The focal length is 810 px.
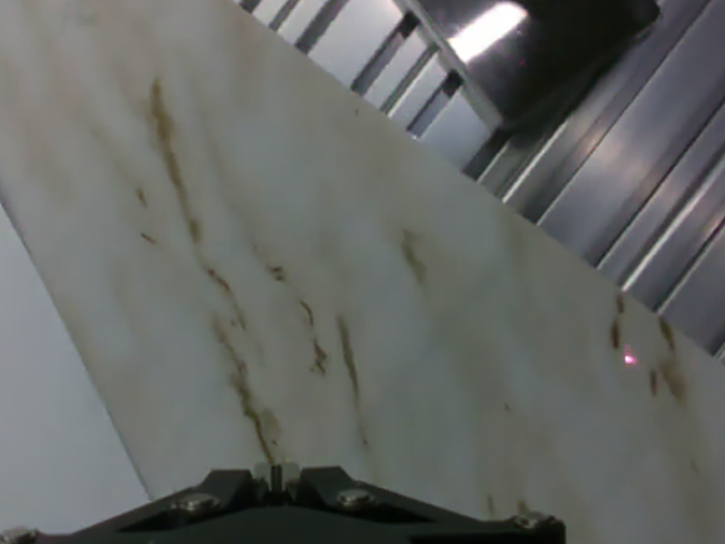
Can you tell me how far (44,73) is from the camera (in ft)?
1.49

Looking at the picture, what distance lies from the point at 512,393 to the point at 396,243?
10.3cm

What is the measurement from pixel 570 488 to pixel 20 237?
336mm

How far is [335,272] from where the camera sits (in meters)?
0.46

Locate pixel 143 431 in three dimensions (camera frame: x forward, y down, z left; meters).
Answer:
(0.454, 0.090, 0.123)

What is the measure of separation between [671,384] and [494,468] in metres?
0.10

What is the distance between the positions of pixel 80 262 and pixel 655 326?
12.57 inches

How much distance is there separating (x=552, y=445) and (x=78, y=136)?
12.39 inches

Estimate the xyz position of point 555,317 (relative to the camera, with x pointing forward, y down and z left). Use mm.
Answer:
(457, 24, -105)

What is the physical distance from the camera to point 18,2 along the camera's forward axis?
455 millimetres

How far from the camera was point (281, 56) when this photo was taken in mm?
457

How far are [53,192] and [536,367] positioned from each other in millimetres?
288

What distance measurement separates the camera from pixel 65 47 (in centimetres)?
45.5

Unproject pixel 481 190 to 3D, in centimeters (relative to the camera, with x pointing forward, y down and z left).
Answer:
(45.7, -4.5, -6.5)

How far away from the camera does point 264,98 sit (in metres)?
0.46

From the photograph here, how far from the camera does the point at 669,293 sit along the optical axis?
0.46 metres

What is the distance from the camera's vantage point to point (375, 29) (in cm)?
46.0

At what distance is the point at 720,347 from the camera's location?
1.512 feet
